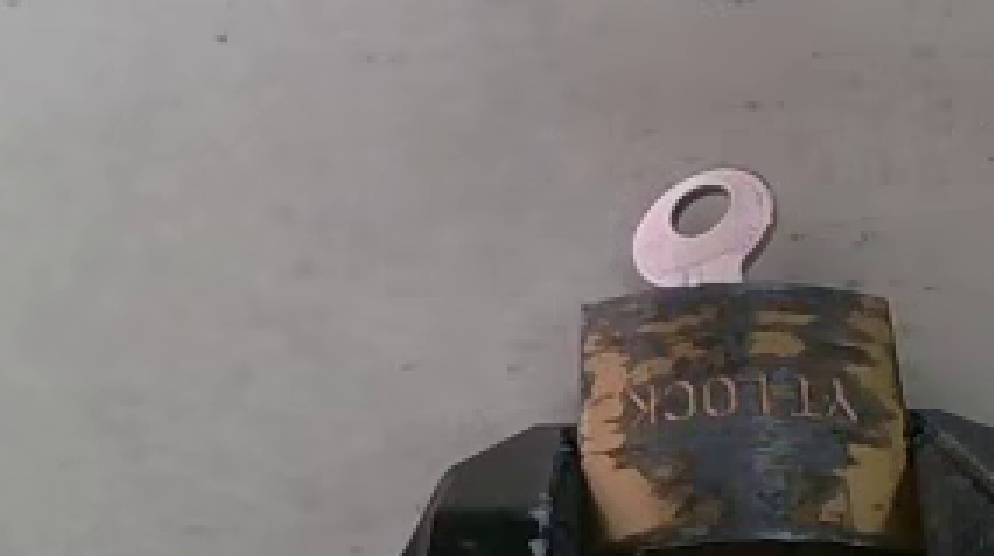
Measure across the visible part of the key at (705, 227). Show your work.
Actual size ≈ 1.1 cm
Edge pixels: (638, 227), (771, 227)
Size in pixels = 771 - 638 = 133 px
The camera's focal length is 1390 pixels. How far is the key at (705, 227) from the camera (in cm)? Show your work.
Depth = focal length * actual size / size in pixels = 1390 * 1.1 / 133 = 11.5 cm
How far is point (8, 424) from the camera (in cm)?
10.8
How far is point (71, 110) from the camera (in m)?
0.13
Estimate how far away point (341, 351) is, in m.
0.11
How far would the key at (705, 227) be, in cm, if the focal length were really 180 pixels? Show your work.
Depth = focal length * actual size / size in pixels = 180 * 1.1 / 133 = 1.5 cm
